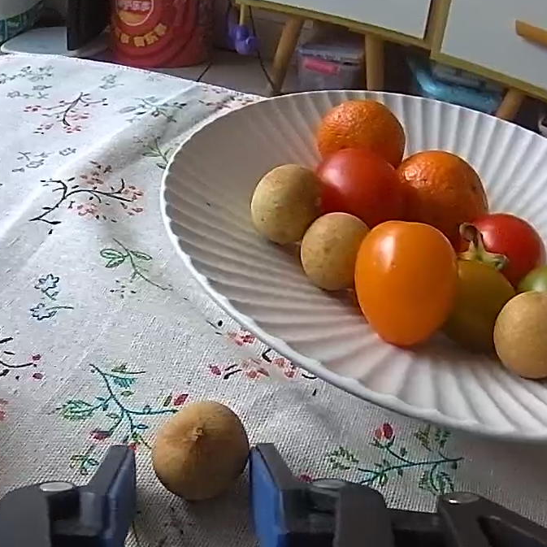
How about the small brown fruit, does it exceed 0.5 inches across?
yes
